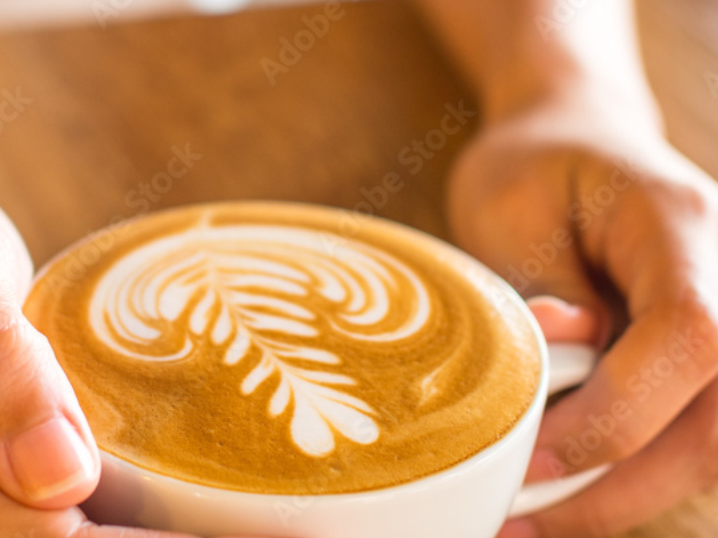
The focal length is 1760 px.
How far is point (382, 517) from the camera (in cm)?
37.0
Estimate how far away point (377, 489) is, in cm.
36.9
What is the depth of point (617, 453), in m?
0.439
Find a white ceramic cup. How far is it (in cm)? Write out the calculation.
Pixel: (373, 521)
Edges: (97, 521), (597, 473)
Size in the image = √((597 - 97)² + (521 - 473)²) = 502 px
Actual size ≈ 10.8 cm
Depth = focal length · actual size / size in the image = 1760 · 10.8 / 502 = 37.9 cm
